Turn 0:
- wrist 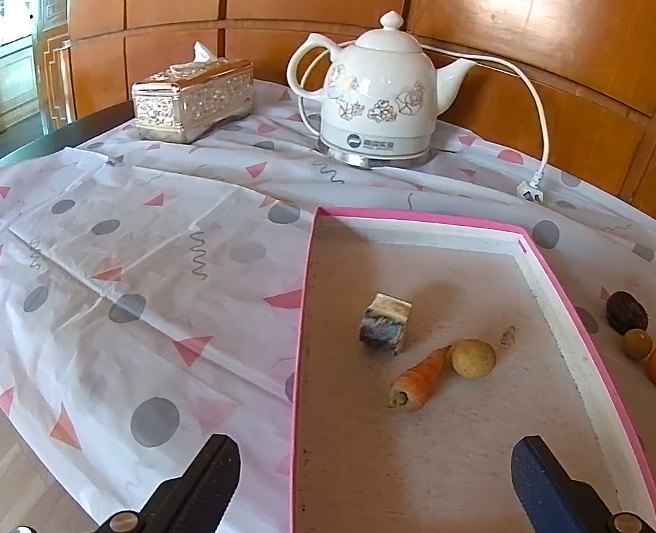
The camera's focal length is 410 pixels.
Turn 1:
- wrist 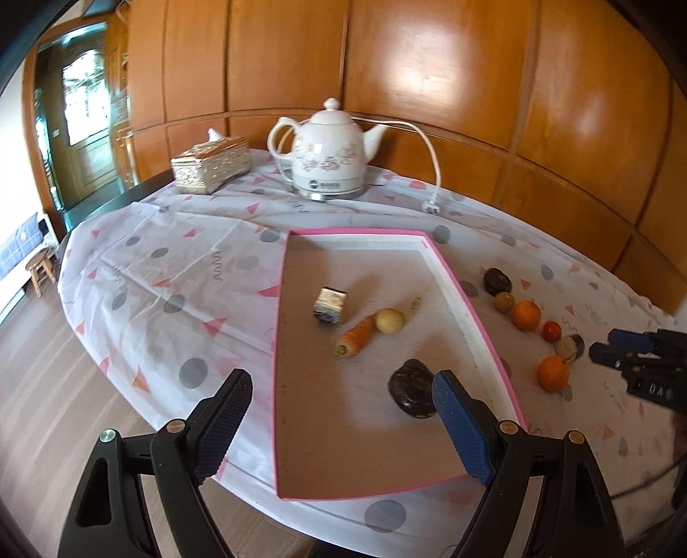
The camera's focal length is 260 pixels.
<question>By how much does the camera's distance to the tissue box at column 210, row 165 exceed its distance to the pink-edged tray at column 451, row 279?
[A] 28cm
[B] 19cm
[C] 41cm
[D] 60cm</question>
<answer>[B]</answer>
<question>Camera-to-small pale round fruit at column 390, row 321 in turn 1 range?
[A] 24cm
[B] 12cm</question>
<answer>[A]</answer>
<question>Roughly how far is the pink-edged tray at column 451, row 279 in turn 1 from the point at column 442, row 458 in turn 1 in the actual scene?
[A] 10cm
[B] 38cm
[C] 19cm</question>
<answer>[C]</answer>
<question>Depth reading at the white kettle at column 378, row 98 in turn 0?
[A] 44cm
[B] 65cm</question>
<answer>[A]</answer>
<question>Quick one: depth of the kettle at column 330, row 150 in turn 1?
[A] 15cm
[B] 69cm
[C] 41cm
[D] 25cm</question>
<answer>[C]</answer>
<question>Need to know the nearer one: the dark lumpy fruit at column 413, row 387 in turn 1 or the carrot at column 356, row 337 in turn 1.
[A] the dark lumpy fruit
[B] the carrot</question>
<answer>[A]</answer>
